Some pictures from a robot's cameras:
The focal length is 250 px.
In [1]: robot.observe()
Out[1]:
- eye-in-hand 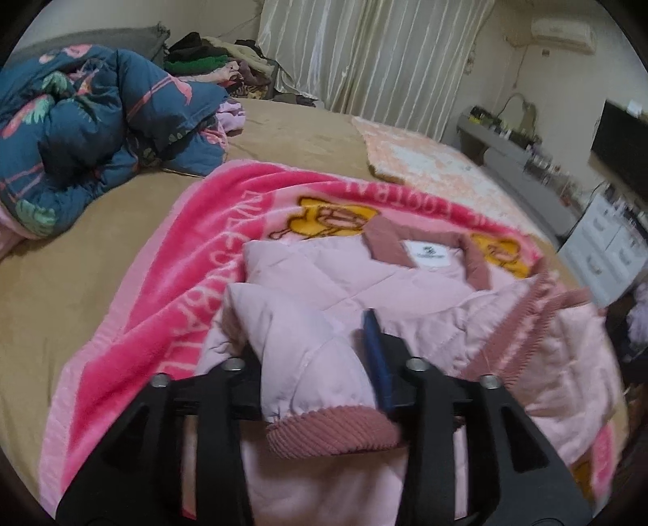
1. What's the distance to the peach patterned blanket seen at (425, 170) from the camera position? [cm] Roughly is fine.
80
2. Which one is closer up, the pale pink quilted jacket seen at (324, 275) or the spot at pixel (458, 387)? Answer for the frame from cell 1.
spot at pixel (458, 387)
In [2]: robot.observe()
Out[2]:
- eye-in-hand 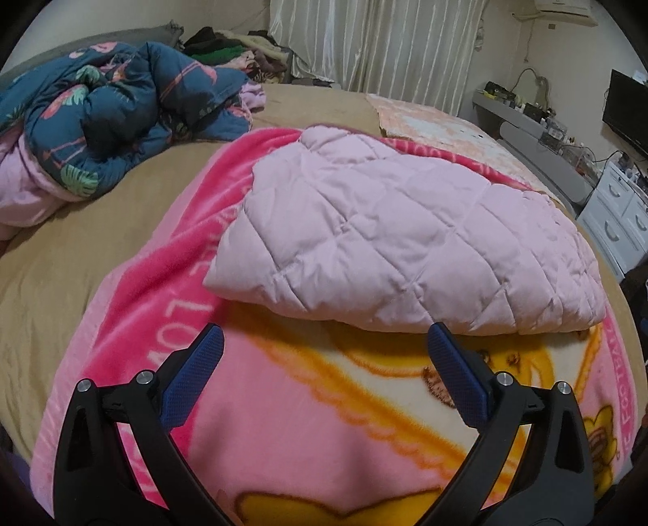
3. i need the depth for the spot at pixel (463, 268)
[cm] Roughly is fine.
19
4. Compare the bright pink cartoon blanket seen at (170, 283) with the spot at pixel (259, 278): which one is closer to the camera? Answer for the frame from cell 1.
spot at pixel (259, 278)
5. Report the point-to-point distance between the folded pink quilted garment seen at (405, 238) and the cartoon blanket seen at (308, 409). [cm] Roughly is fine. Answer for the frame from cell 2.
16
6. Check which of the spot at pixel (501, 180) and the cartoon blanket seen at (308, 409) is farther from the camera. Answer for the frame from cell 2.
spot at pixel (501, 180)
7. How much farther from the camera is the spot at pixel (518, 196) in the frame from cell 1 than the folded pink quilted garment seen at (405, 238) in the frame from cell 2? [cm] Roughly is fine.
122
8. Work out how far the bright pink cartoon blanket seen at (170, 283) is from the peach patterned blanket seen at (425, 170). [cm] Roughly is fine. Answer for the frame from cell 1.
85
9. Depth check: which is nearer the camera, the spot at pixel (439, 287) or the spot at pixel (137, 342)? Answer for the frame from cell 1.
spot at pixel (137, 342)
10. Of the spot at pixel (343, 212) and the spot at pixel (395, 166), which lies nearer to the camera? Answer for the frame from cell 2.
spot at pixel (343, 212)
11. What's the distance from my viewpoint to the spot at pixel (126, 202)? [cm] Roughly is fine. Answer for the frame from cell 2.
37
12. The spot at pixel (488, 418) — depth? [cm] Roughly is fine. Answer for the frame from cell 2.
5
